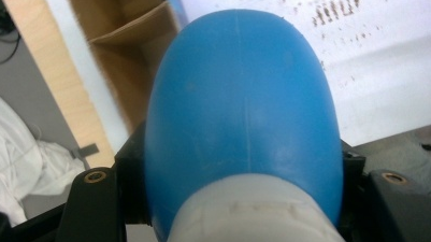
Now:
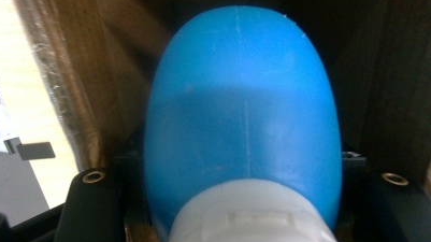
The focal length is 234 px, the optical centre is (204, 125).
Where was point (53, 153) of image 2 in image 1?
[98, 149]
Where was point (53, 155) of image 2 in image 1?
[98, 150]
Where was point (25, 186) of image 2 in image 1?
hidden
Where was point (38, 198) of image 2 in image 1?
hidden
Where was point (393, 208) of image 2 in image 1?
on the gripper
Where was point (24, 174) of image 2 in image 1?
hidden
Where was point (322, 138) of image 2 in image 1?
moved
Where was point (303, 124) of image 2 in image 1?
moved
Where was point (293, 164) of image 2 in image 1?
moved
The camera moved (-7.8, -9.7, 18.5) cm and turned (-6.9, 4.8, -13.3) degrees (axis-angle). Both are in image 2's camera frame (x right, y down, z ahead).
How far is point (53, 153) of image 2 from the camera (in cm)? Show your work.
Same point in image 1: (98, 149)
Lens distortion: small
Corrected for the turn = (98, 149) rotated by (6.9, -4.8, 13.3) degrees = (74, 93)
Shift in y = 93 - 153 = -60 px
Pixels from centre = 93 - 125 = -32 px
Depth = (focal length × move down - pixels from centre × move ahead) / shift = (234 × (-9.7) - (-32) × 18.5) / (-60) = (-2269.8 - (-592)) / (-60) = -1677.8 / (-60) = 28.0 cm
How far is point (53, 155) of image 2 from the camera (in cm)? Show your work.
Same point in image 1: (98, 150)
Lens distortion: small
Corrected for the turn = (98, 150) rotated by (6.9, -4.8, 13.3) degrees = (74, 94)
Shift in y = 94 - 155 = -61 px
Pixels from centre = 94 - 125 = -31 px
Depth = (focal length × move down - pixels from centre × move ahead) / shift = (234 × (-9.7) - (-31) × 18.5) / (-61) = (-2269.8 - (-573.5)) / (-61) = -1696.3 / (-61) = 27.8 cm
